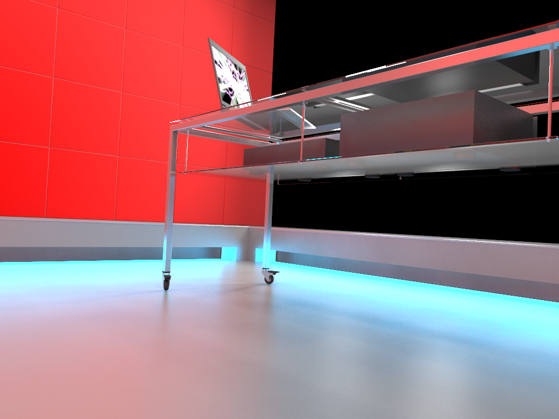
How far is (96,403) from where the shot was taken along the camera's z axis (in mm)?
762

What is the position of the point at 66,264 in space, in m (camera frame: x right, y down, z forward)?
(-1.22, 0.31, 2.76)

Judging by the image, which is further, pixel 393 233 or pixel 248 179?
pixel 393 233

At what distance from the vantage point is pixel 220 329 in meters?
1.31

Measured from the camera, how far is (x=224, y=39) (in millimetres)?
4383

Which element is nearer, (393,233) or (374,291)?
(374,291)

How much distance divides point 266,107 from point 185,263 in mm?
1867

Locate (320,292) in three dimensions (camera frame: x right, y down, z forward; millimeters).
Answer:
(181, 362, 2122)

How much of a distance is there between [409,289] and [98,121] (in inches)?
103

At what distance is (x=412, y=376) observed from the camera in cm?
98

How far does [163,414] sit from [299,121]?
1.31 metres

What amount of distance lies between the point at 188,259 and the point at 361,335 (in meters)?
2.31

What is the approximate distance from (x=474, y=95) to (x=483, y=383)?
2.14 ft

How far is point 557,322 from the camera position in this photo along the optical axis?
1.66 metres

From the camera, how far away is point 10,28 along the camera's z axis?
3261 millimetres

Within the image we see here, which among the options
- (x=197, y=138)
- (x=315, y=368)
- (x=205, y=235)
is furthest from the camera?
(x=197, y=138)

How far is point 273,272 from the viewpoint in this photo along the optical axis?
2.29 meters

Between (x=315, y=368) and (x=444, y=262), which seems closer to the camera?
(x=315, y=368)

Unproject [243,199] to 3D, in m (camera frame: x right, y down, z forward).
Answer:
(-0.34, -0.09, 4.54)

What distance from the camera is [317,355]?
43.4 inches

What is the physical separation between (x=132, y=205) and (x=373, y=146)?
285 centimetres

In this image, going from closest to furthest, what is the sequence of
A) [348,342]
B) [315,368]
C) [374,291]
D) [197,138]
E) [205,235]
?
[315,368] → [348,342] → [374,291] → [205,235] → [197,138]

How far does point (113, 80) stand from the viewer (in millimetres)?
3726
